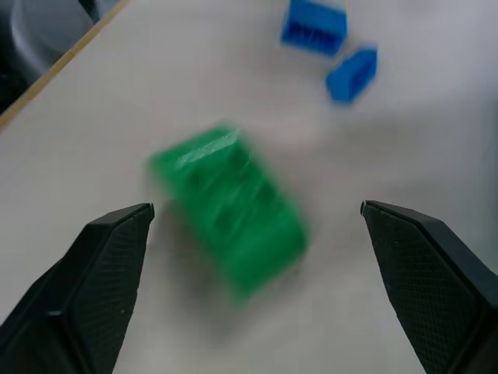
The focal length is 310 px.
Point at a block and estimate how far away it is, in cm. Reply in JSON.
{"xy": [250, 229], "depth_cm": 9.8}
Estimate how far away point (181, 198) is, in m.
0.100
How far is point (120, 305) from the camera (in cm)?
7.4
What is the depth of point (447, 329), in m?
0.062
